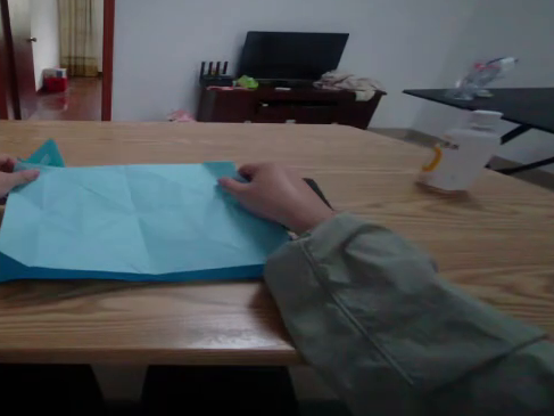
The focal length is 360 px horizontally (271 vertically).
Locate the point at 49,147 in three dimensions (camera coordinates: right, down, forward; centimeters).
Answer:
(-32.3, -11.4, 45.6)

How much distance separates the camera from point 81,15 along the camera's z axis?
4.116 meters

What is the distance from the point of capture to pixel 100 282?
0.308 metres

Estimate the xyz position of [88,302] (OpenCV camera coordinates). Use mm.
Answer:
(-150, 111, 287)

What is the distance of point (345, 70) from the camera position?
262.0cm

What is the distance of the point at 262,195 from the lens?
0.398 m

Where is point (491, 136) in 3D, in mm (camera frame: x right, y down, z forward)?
(268, -138, 655)

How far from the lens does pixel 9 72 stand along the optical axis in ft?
6.430

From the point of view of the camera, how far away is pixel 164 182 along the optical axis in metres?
0.432

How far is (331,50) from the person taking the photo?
252.6 centimetres

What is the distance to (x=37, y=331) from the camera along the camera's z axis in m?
0.245

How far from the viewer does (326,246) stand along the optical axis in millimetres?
335

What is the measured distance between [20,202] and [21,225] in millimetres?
45
